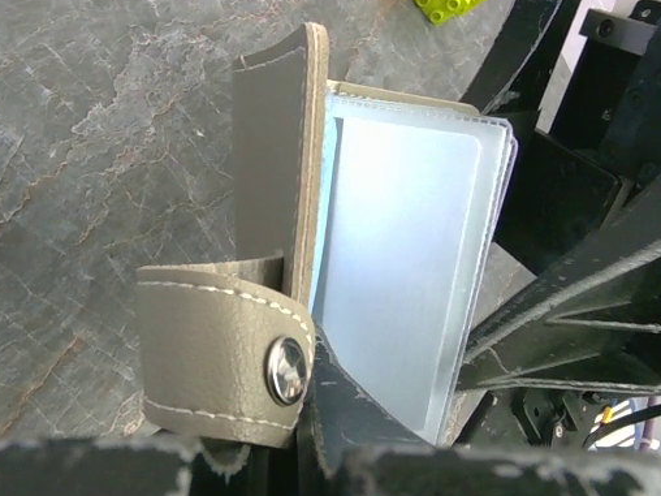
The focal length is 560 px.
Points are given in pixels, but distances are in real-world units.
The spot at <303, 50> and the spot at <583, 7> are 61.7 cm apart.
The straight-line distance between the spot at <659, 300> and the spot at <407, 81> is 26.5 cm.
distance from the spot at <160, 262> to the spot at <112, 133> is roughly 6.0 cm
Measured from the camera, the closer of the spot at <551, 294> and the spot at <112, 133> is the spot at <551, 294>.
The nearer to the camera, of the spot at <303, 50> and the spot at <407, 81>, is the spot at <303, 50>.
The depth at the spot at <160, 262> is 24.0 cm.
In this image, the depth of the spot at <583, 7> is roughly 60.7 cm.
